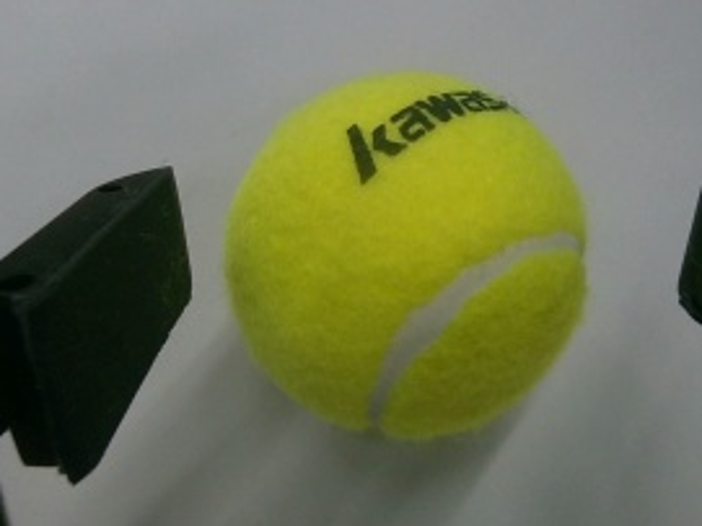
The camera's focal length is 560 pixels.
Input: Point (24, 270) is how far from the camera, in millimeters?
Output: 69 millimeters
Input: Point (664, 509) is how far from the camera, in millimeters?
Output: 122 millimeters
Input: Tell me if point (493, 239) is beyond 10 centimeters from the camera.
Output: no
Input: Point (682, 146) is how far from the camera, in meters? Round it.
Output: 0.16 meters
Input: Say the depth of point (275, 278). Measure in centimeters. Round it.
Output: 8 centimeters
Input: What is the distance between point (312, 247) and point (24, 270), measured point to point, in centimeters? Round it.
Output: 3 centimeters
